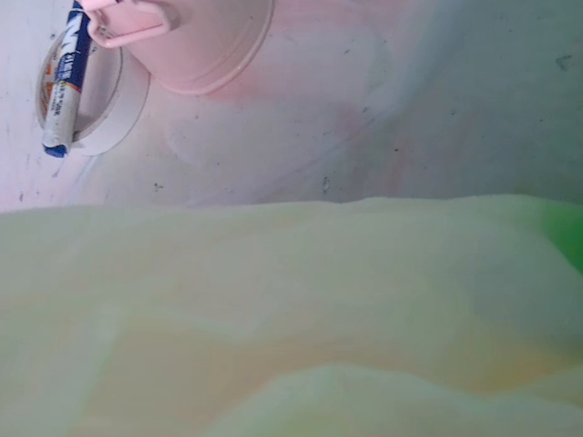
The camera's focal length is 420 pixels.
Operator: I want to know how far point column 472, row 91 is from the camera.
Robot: Approximately 23.8 cm
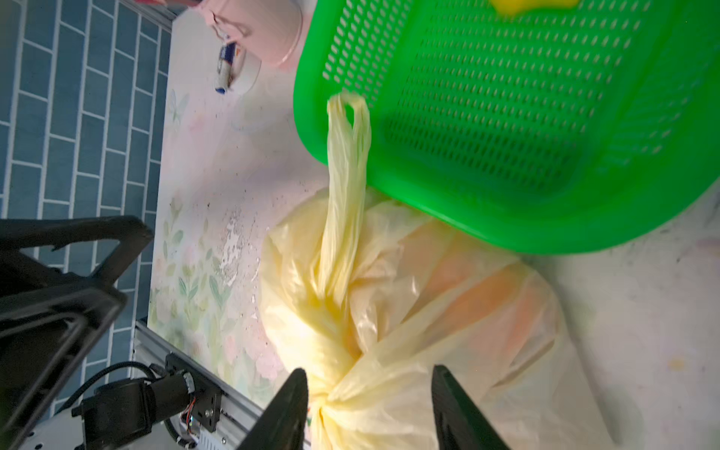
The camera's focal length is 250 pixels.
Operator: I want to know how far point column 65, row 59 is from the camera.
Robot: Approximately 52.9 cm
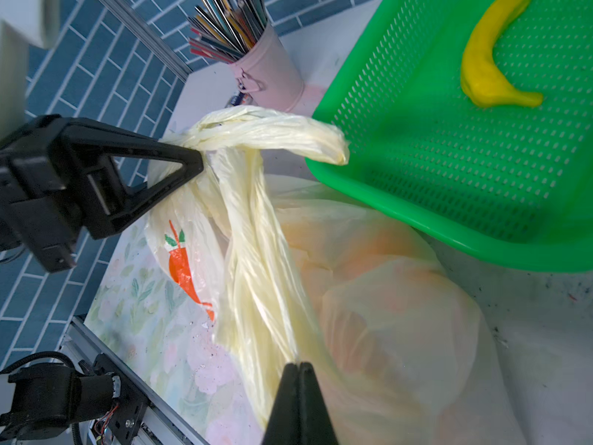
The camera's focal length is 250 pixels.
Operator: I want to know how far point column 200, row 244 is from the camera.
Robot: Approximately 17.8 cm
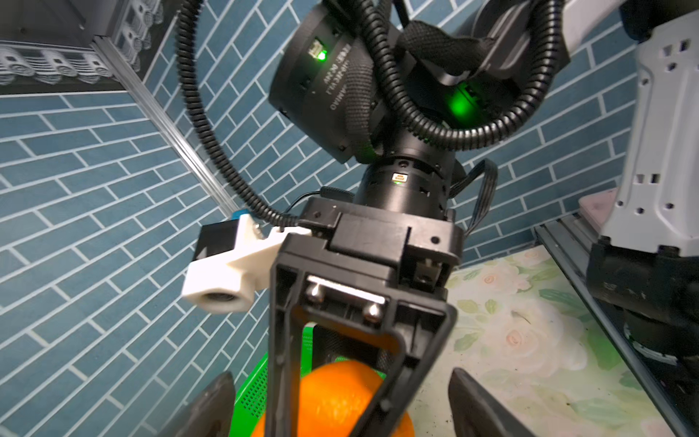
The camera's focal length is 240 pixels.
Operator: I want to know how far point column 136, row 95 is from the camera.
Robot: Approximately 67.7 cm
